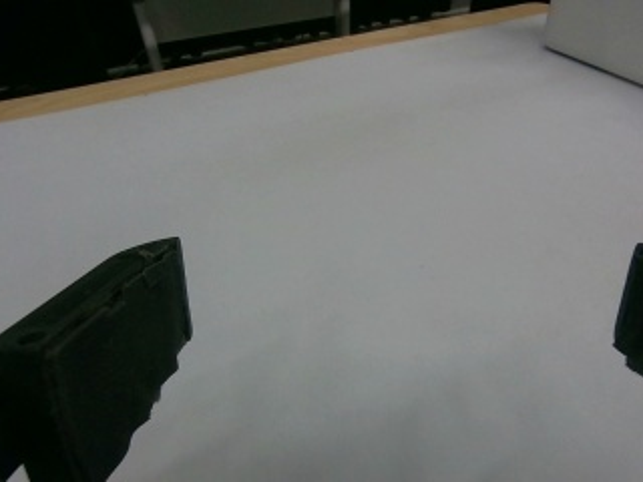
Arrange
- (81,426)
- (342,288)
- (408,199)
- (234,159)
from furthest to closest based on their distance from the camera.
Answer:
1. (234,159)
2. (408,199)
3. (342,288)
4. (81,426)

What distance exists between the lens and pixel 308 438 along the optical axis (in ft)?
0.513

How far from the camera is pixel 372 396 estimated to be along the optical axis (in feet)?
0.546

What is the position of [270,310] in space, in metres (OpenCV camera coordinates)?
(-0.023, 0.031, 0.201)

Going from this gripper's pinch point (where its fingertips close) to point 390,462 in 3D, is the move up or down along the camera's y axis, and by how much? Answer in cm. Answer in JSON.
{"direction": "down", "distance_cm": 6.9}

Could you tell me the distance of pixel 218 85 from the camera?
0.386 m

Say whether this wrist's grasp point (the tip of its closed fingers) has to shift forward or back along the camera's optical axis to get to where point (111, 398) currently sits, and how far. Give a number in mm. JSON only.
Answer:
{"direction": "back", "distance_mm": 42}

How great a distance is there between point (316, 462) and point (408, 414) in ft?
0.123

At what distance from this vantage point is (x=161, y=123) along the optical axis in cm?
33.6

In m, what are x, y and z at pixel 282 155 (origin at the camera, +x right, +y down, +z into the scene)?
(-0.025, -0.058, 0.298)

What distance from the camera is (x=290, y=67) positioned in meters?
0.414

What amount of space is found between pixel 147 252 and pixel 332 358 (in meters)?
0.112

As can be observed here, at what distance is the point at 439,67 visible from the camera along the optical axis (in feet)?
1.332

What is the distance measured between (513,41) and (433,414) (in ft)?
1.446

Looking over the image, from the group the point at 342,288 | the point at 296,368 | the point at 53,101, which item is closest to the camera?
the point at 296,368

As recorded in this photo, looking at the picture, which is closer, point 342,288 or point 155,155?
point 342,288

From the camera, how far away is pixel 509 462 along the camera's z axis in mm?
145

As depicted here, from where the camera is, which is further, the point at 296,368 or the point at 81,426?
the point at 296,368

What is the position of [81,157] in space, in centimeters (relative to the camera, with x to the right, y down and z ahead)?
(-15.8, -5.5, 30.4)

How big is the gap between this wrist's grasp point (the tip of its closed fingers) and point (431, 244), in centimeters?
12.2

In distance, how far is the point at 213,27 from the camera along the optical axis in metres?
1.620

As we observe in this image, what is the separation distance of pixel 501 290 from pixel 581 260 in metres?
0.051

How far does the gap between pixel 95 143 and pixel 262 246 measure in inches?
6.55

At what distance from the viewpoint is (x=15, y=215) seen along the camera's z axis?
0.259m

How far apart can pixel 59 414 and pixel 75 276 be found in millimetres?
182

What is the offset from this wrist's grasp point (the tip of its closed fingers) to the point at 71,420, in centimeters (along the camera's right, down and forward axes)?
(-5.4, 1.7, -5.0)

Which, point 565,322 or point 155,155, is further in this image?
point 155,155
